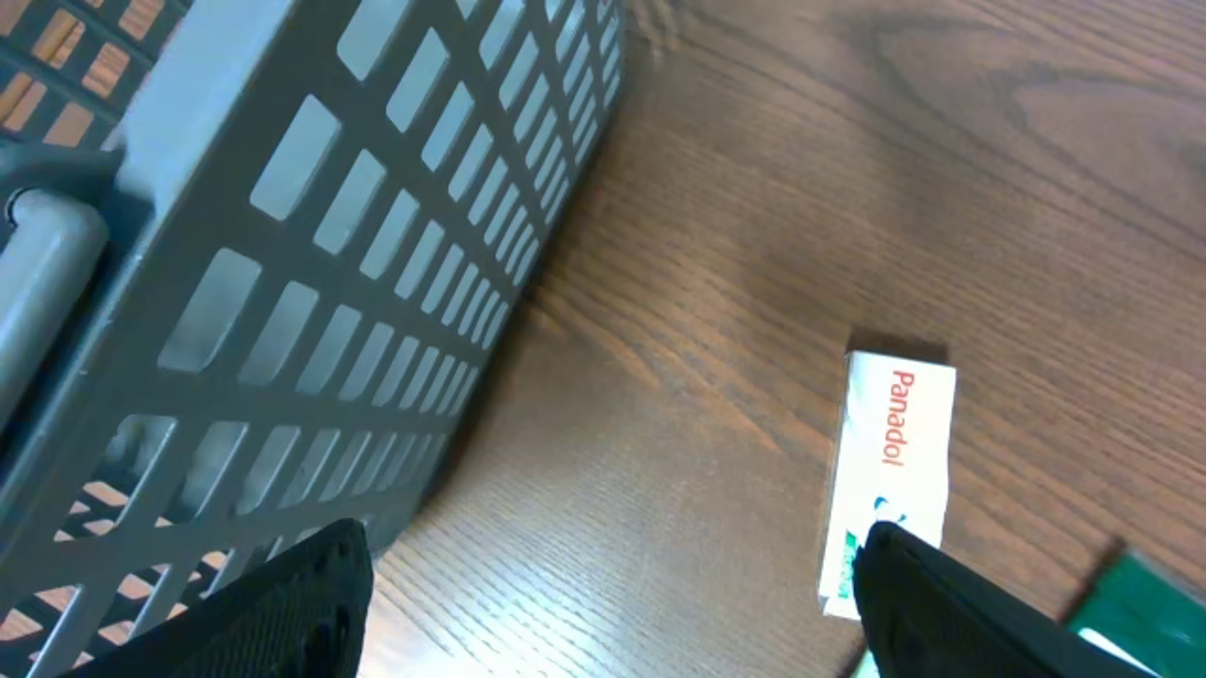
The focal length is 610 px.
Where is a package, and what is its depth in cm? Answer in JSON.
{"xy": [894, 435], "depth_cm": 29.8}
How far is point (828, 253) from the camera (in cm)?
34.7
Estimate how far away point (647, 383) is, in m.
0.345
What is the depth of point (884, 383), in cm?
30.5
